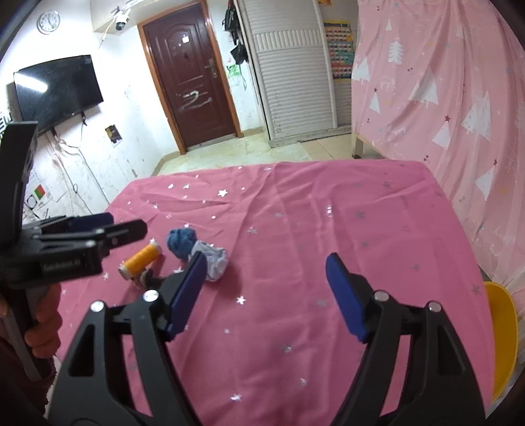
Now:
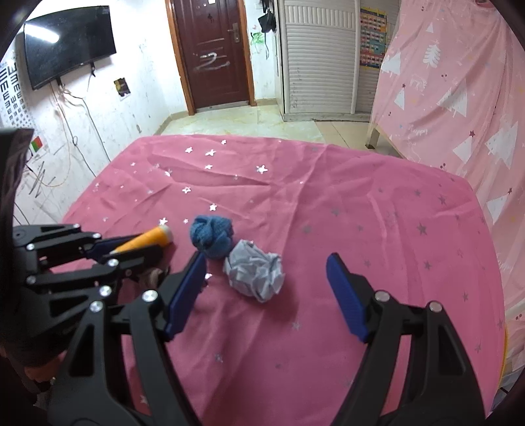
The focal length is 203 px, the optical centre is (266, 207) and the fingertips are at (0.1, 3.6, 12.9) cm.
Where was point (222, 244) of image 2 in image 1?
[186, 245]
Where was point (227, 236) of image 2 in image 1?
[189, 239]
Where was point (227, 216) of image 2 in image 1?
[194, 228]
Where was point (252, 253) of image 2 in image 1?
[204, 248]
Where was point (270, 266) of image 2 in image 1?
[217, 256]
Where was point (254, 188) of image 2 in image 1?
[217, 208]
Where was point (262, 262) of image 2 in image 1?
[211, 253]
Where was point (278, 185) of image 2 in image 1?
[235, 202]
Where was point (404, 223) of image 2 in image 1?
[341, 213]
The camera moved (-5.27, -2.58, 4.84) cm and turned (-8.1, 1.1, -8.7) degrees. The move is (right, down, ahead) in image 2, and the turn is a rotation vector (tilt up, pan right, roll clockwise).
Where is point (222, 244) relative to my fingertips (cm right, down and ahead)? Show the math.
Match in image 1: (186, 245)
Lens distortion: too large to triangulate
Depth by eye: about 13.2 cm
Right of the camera = (x - centre x) * depth / focal length = (222 - 266) * 13.2 / 203 = -2.9 cm
Down from the camera = (y - centre y) * depth / focal length = (244 - 207) * 13.2 / 203 = 2.4 cm
Offset = (right, down, depth) - fingertips = (-2.9, 2.4, 13.2) - (0.1, 3.6, 12.9) = (-3.0, -1.2, 0.3) cm
Would the fingertips close on that exact spot? maybe
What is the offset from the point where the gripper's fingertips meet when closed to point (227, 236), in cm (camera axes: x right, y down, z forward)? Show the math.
Match in image 1: (189, 239)
Lens distortion: too large to triangulate
Depth by eye: about 13.4 cm
Right of the camera = (x - centre x) * depth / focal length = (227 - 266) * 13.4 / 203 = -2.6 cm
Down from the camera = (y - centre y) * depth / focal length = (236 - 207) * 13.4 / 203 = 1.9 cm
Offset = (right, down, depth) - fingertips = (-2.6, 1.9, 13.4) - (0.1, 3.6, 12.9) = (-2.7, -1.7, 0.5) cm
Would the fingertips close on that exact spot? maybe
